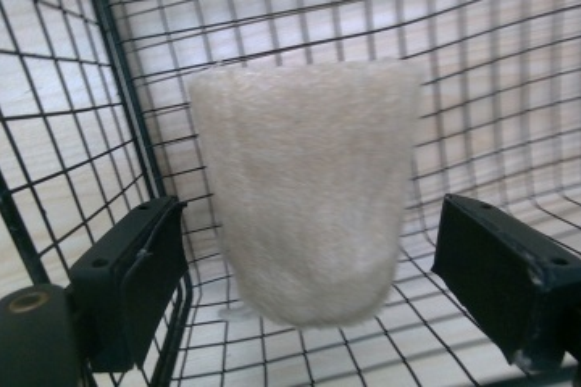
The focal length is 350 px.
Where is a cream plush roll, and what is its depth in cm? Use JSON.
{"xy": [305, 128], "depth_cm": 8.0}
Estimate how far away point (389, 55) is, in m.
0.14
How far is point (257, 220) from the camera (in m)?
0.09
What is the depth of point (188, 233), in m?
0.16
